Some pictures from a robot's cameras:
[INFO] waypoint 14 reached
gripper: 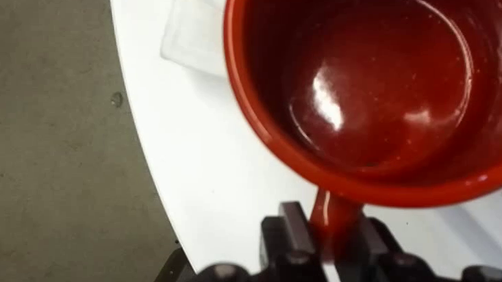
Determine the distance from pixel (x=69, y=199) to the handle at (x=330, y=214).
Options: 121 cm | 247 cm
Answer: 121 cm
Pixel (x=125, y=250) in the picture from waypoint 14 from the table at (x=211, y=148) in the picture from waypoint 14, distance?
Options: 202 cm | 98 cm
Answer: 98 cm
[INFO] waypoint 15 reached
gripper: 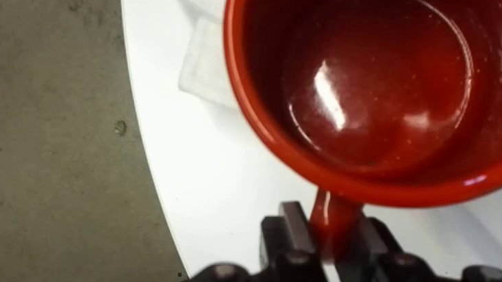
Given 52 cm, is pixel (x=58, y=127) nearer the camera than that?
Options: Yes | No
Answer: No
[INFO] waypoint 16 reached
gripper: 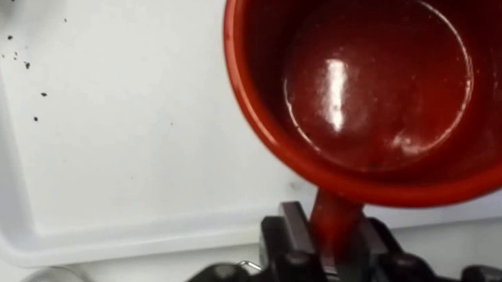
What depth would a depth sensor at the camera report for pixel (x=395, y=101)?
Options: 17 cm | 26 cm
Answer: 17 cm
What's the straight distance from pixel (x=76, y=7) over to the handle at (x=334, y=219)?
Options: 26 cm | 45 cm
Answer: 26 cm
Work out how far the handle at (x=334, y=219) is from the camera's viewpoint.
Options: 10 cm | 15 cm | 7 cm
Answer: 15 cm
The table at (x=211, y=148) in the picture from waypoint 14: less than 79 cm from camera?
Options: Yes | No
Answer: Yes
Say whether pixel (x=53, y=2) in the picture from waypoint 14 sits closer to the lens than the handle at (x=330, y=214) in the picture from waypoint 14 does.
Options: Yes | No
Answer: No
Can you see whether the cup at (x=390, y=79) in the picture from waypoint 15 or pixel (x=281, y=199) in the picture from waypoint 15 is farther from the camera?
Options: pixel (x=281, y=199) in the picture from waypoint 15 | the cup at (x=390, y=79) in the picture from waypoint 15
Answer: pixel (x=281, y=199) in the picture from waypoint 15
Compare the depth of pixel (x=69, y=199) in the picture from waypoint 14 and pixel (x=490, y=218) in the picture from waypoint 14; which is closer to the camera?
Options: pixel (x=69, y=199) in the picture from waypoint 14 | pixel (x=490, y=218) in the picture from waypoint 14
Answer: pixel (x=490, y=218) in the picture from waypoint 14
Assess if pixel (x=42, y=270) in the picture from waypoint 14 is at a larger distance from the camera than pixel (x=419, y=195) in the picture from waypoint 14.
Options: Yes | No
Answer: Yes
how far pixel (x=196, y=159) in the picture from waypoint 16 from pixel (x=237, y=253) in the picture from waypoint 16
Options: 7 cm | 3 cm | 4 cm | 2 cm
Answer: 7 cm
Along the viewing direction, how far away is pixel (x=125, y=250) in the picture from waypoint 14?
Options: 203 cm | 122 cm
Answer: 122 cm
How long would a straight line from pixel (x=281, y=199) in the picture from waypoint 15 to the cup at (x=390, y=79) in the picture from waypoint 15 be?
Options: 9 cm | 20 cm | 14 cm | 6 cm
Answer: 14 cm
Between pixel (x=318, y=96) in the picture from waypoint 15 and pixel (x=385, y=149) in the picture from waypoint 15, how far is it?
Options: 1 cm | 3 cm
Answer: 3 cm
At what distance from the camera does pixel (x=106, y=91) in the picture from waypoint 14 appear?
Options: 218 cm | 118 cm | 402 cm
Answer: 118 cm
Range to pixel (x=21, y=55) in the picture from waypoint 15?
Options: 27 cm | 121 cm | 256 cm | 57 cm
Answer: 121 cm
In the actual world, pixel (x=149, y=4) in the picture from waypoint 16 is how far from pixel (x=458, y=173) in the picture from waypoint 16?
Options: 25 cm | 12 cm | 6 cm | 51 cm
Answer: 25 cm
